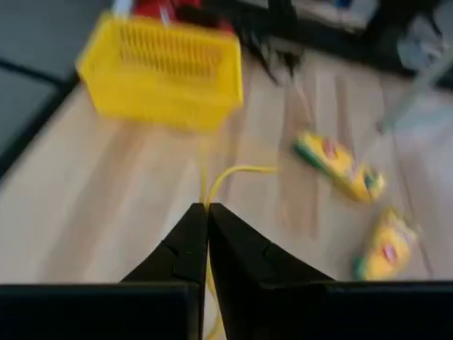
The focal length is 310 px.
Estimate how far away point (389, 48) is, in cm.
45.6
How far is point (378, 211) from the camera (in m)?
0.30
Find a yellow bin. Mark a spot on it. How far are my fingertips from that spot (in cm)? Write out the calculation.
Where the fingertips would meet: at (214, 219), depth ≈ 10.9 cm
Yellow bin: at (161, 71), depth ≈ 37.8 cm
Forward = object depth − fingertip depth = 37.8 − 10.9 = 26.9 cm
Right of the fingertips ≈ -3.9 cm
Down from the fingertips ≈ -13.6 cm
Total distance = √(forward² + right² + down²) = √(26.9² + (-3.9)² + (-13.6)²) = 30.4 cm
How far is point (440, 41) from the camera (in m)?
0.52
